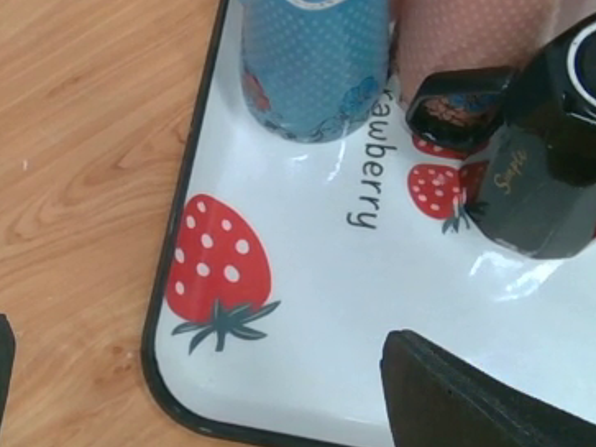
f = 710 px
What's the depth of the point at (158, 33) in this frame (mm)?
About 444 mm.
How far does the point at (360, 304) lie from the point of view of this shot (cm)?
About 38.1 cm.
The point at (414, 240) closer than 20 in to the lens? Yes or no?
Yes.
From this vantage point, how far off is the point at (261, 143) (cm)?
About 41.4 cm.
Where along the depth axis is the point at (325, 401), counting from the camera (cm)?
About 36.2 cm.
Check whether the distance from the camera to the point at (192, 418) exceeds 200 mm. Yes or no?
Yes.
